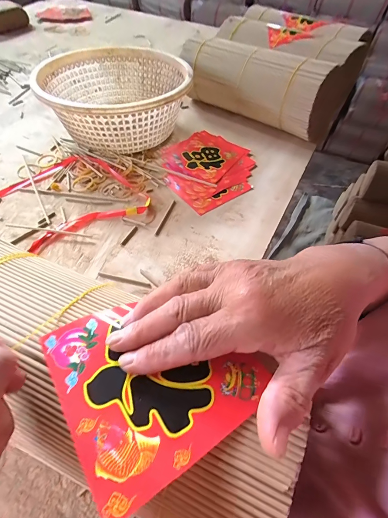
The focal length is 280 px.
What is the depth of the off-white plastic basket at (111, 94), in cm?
55.0
